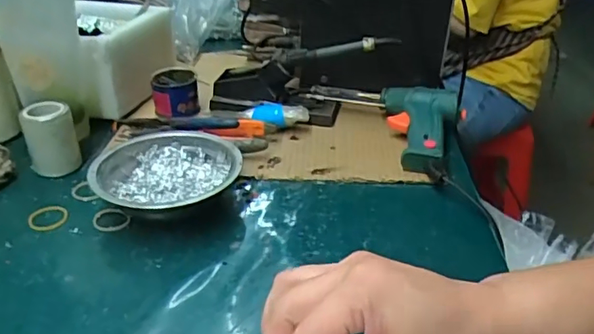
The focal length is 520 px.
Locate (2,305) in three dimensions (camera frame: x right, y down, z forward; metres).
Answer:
(-0.204, 0.096, 0.365)

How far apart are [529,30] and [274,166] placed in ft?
3.029

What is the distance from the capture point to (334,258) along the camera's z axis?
41.6cm

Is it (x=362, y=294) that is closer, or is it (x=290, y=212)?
(x=362, y=294)

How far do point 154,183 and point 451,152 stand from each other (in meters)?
0.311

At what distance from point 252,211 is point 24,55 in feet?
0.889

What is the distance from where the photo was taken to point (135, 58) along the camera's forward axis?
0.613 m

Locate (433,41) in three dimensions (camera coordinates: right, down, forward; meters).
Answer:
(0.166, -0.153, 0.630)

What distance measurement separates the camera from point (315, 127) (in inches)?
23.59

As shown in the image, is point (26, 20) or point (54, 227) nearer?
point (54, 227)

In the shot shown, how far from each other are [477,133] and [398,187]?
0.789 meters

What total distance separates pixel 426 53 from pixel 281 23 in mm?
207

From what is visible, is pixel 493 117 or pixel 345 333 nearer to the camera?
pixel 345 333

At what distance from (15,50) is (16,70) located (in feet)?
0.069

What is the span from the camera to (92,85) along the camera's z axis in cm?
57.2

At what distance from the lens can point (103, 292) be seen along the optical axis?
14.90 inches

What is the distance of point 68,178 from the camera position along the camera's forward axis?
0.505 m

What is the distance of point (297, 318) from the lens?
0.887 ft

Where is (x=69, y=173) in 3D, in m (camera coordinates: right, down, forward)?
(-0.221, 0.006, 0.510)

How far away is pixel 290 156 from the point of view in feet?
1.772

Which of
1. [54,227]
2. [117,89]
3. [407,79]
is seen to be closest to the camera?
[54,227]

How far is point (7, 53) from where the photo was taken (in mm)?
506

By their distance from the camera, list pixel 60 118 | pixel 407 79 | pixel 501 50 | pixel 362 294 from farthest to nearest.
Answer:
pixel 501 50, pixel 407 79, pixel 60 118, pixel 362 294
